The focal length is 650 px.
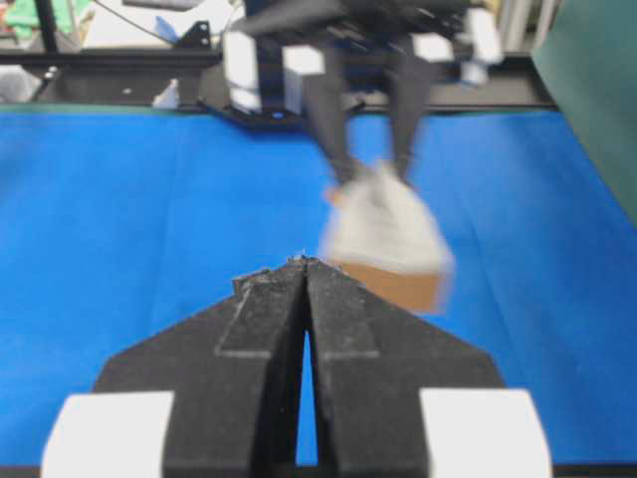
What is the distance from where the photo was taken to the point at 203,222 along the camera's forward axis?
60.8 cm

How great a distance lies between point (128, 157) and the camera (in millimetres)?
699

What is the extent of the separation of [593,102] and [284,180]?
362mm

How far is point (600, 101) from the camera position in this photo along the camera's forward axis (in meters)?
0.710

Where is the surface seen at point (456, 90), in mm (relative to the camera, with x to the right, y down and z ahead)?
(187, -208, 852)

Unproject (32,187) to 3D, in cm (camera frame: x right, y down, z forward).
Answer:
(-28.4, -6.1, 65.1)

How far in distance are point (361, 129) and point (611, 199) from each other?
0.921 feet

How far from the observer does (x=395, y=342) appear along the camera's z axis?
9.2cm

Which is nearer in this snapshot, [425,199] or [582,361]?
[582,361]

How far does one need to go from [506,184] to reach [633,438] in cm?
31.2

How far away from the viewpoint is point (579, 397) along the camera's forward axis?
0.452 meters

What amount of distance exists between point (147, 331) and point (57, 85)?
497 mm

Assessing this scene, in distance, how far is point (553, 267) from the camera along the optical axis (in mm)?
566

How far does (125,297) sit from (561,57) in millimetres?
609

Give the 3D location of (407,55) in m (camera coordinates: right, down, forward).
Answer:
(0.046, -0.095, 0.318)

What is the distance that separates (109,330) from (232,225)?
0.159 m

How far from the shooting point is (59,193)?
0.644 m

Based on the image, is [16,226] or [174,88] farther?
[174,88]

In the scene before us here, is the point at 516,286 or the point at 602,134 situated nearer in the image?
the point at 516,286

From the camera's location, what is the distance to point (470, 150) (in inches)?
28.54

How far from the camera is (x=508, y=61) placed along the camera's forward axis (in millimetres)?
913

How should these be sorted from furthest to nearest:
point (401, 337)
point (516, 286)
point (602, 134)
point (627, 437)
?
point (602, 134)
point (516, 286)
point (627, 437)
point (401, 337)

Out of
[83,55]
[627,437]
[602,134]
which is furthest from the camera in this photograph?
[83,55]
